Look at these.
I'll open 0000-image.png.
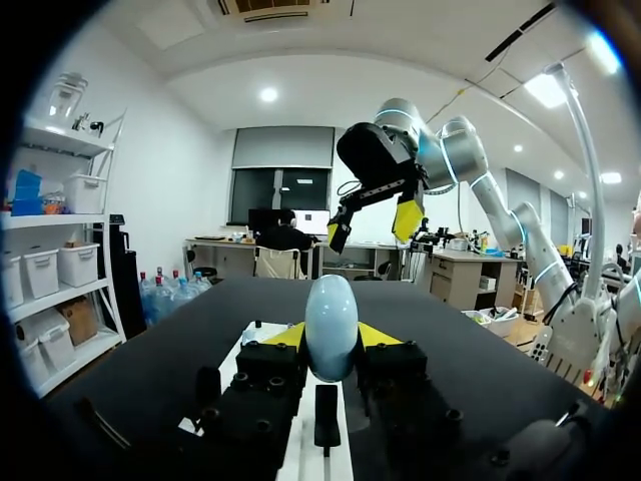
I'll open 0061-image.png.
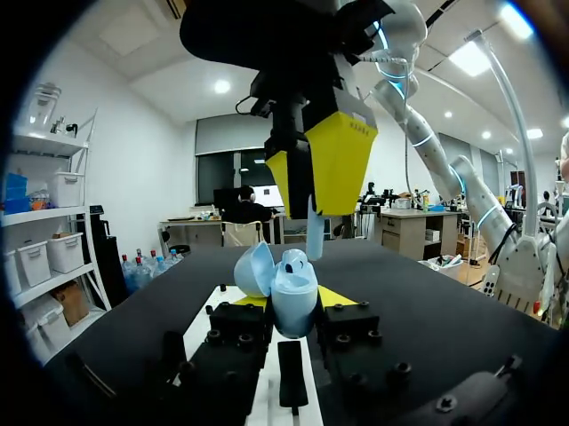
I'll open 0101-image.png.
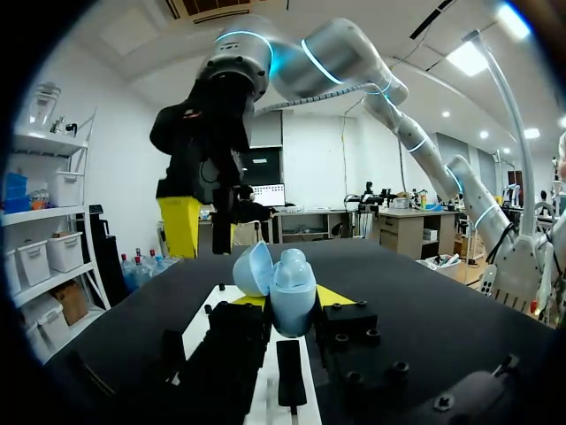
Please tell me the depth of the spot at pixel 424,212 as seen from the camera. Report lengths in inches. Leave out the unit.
66.8

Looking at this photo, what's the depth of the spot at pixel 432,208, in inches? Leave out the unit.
72.0

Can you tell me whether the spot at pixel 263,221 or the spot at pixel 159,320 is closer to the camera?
spot at pixel 159,320

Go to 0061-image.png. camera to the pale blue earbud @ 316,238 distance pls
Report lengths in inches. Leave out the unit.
3.2

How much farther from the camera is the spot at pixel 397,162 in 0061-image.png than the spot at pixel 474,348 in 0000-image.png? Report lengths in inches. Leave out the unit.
94.8

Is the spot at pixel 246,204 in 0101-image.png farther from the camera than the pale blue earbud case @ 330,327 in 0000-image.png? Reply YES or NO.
YES

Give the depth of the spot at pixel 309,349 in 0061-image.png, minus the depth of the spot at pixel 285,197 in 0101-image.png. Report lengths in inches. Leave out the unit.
-98.2

